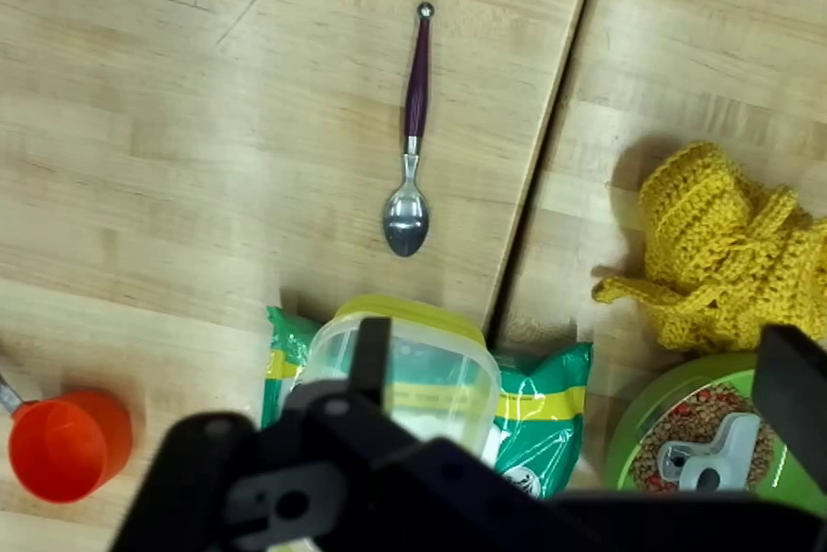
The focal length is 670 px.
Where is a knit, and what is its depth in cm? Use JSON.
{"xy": [752, 265], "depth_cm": 42.3}
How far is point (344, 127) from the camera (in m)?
0.459
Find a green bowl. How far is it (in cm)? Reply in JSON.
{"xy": [789, 486], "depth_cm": 53.1}
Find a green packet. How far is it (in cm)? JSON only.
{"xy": [542, 379], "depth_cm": 46.8}
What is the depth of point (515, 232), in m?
0.490
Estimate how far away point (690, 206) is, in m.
0.424
